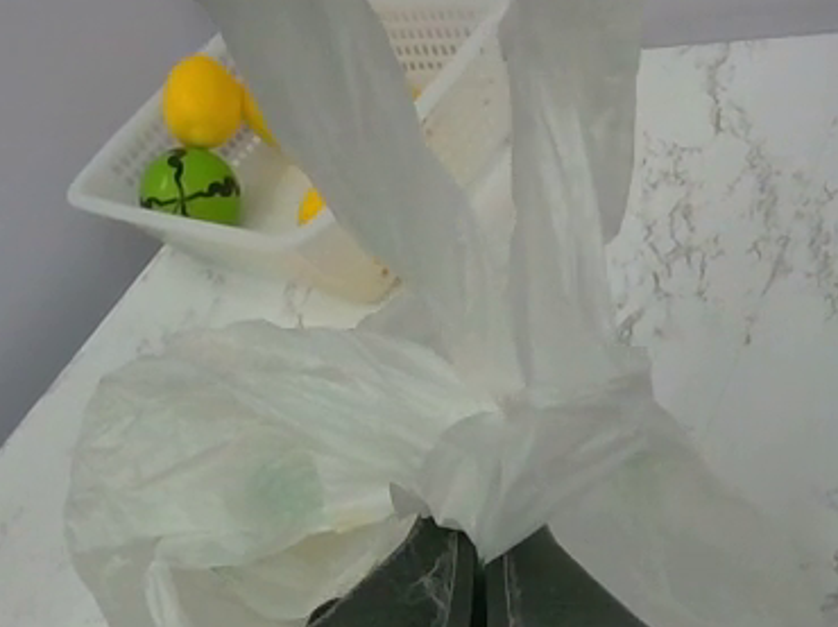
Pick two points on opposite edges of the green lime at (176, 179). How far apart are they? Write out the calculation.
Real size ≈ 7.9 cm
Edge pixels: (143, 172), (238, 192)
Apparent size = √((238 - 143)² + (192 - 172)²) = 97 px
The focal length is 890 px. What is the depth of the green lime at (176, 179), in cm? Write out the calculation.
Distance = focal length × real size / apparent size = 890 × 7.9 / 97 = 72.5 cm
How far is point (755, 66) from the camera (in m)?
0.620
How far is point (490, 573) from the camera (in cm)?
10.0
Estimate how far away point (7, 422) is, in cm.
80.3
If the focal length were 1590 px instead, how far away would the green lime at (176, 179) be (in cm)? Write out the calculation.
Distance = focal length × real size / apparent size = 1590 × 7.9 / 97 = 129.5 cm
